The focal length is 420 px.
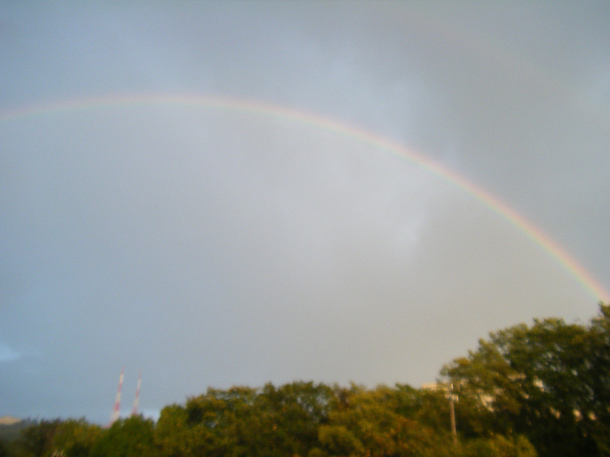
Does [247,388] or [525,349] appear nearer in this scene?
[525,349]

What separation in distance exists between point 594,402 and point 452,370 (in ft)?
33.9

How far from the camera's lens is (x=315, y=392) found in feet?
130

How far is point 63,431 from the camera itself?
169 feet

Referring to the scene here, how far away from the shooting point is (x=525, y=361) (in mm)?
36735

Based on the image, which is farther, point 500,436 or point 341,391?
point 341,391

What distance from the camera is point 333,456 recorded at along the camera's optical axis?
28.5m

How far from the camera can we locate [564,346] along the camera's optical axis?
34767mm

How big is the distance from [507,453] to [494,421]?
11.7 m

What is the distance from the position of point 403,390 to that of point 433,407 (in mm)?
3388

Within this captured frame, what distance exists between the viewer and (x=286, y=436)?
36.0m

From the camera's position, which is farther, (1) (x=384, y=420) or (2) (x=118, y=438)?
(2) (x=118, y=438)

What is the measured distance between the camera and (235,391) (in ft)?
161

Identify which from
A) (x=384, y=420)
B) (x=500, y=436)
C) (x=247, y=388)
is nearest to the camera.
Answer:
(x=500, y=436)

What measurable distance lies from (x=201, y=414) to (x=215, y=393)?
2727mm

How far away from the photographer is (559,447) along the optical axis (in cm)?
3191

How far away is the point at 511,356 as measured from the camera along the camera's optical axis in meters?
37.9

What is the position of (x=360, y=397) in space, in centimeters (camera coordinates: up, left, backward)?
(-1332, -437, -3347)

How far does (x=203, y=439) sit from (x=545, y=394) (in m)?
29.0

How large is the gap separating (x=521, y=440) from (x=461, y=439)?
6.53 meters

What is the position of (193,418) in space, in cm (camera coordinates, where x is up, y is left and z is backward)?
(-2133, 1253, -4768)

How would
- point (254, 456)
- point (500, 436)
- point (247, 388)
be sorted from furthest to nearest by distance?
point (247, 388)
point (254, 456)
point (500, 436)

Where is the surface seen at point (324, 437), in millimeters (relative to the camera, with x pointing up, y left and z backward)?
(-14040, -1328, -28503)
